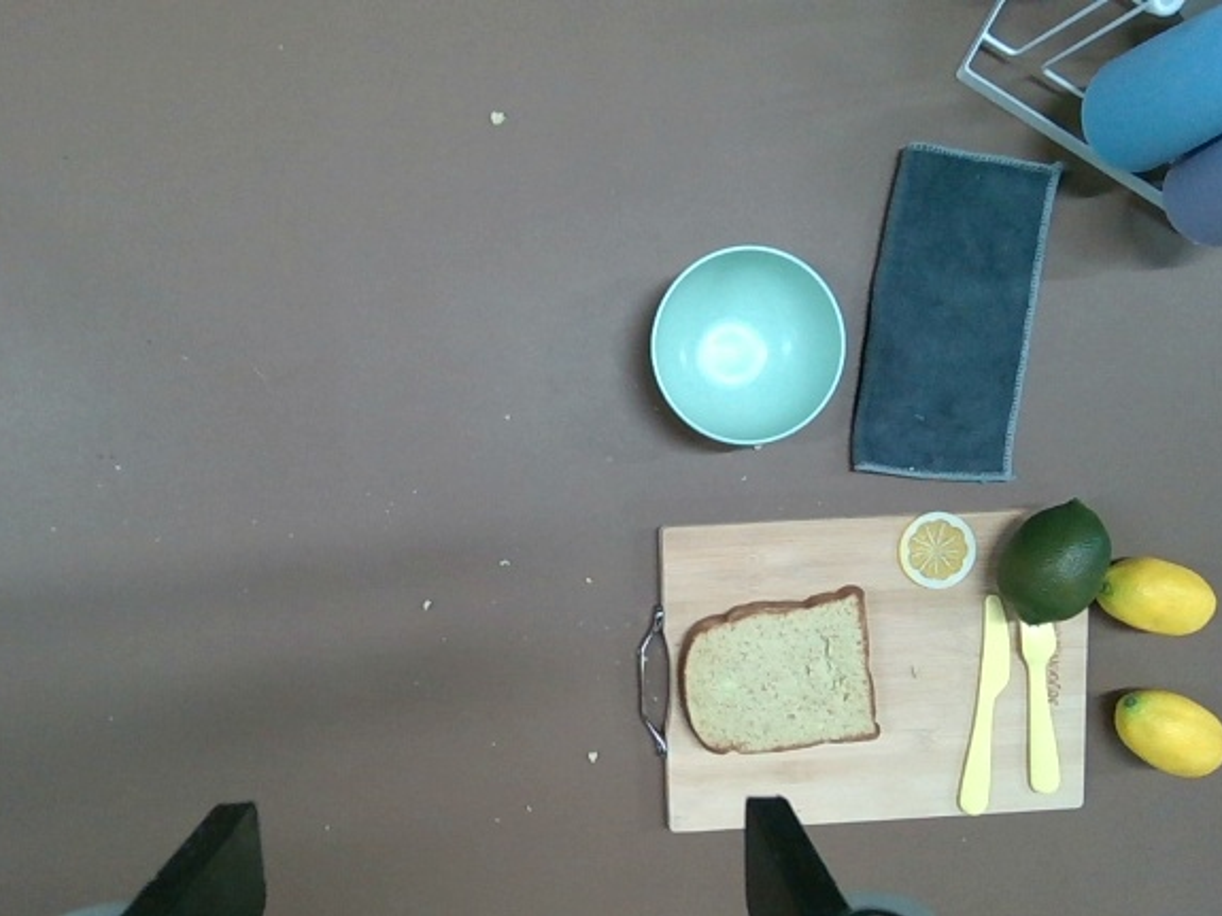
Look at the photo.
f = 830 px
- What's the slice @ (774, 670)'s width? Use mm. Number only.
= 144
